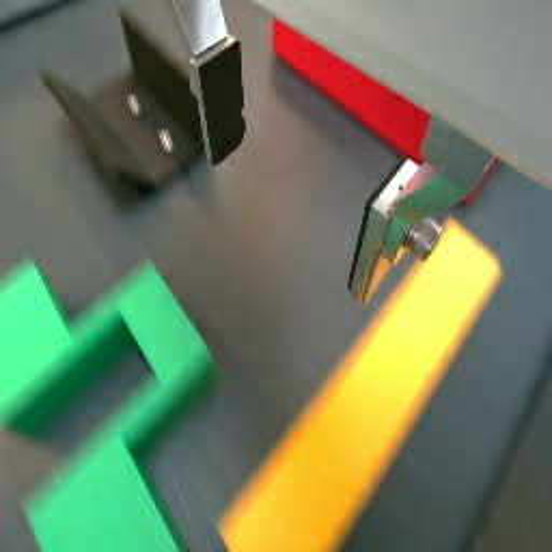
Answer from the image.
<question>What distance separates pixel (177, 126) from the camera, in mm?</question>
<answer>303 mm, roughly.</answer>
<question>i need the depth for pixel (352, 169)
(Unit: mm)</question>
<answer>About 294 mm.</answer>
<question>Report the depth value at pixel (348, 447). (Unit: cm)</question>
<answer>It's about 16.3 cm away.</answer>
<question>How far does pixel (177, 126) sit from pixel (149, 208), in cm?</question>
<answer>The distance is about 7.1 cm.</answer>
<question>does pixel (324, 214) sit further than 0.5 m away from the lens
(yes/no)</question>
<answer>no</answer>
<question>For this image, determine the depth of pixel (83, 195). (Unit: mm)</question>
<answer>272 mm from the camera.</answer>
